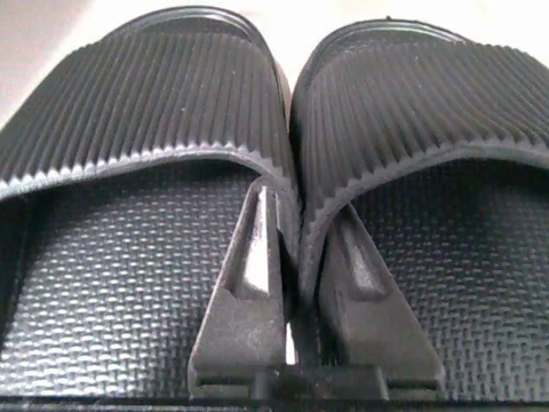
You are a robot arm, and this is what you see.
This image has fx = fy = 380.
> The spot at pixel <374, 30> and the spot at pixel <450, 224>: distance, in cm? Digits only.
9.7
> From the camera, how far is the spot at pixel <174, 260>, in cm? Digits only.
12.6
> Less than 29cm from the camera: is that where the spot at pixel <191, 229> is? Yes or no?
yes
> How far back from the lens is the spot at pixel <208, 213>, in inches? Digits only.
5.4
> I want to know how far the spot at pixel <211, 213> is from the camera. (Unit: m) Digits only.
0.137
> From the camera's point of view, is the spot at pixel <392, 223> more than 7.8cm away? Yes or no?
yes
